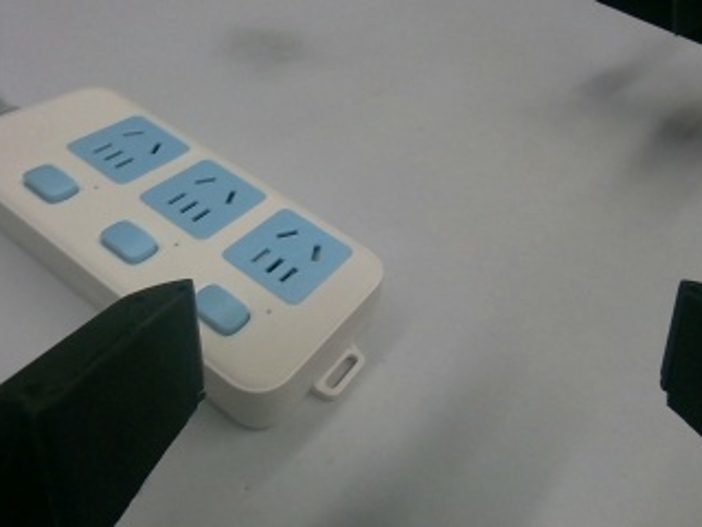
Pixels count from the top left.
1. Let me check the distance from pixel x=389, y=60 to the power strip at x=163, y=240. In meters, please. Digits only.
0.238
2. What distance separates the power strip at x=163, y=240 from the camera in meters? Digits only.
0.172
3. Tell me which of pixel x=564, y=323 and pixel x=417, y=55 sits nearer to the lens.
pixel x=564, y=323
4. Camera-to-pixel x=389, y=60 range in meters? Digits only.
0.342
